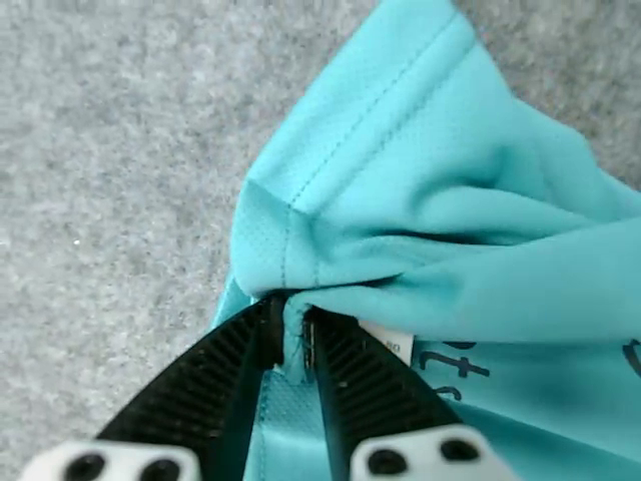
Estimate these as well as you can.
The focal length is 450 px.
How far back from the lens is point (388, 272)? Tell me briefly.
0.11 metres.
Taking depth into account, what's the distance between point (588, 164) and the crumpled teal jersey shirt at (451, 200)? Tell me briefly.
About 0.03 metres, straight-line.
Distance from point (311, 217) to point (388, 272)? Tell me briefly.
Straight line: 0.02 metres.
